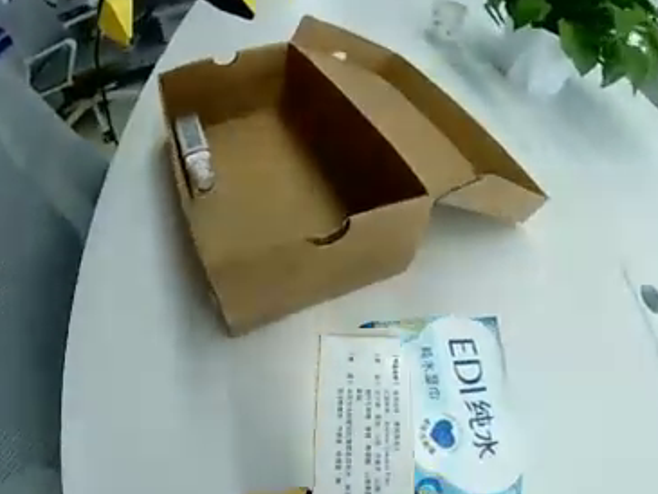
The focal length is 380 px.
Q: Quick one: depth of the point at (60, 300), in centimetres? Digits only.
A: 30.2
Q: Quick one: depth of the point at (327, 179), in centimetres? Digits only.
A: 37.9
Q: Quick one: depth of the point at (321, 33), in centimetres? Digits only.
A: 41.4
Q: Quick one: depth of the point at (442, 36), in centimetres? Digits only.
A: 66.4
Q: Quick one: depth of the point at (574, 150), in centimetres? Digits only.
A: 47.5
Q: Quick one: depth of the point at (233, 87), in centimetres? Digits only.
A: 41.4
